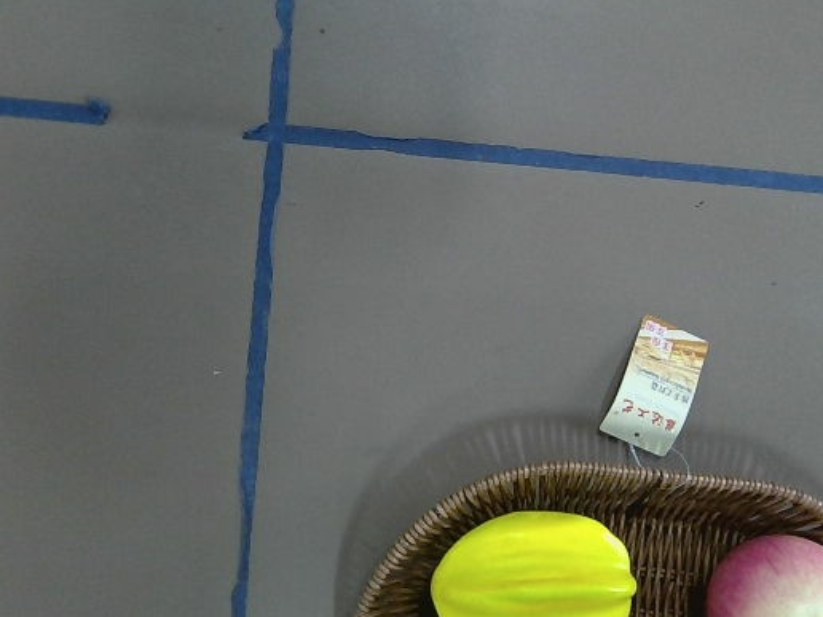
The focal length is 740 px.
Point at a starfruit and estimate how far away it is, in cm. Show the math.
Position in the image: (536, 585)
Edge pixels: (438, 612), (629, 562)
Size in pixels = sqrt((629 - 438)**2 + (612 - 562)**2) = 197 px
Physical size ~ 10.0 cm
Distance from the camera = focal length * physical size / size in pixels = 740 * 10.0 / 197 = 37.6 cm
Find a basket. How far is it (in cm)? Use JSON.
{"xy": [678, 522], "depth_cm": 41.9}
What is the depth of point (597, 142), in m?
0.42
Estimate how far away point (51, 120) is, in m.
0.39
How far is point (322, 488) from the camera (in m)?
0.41
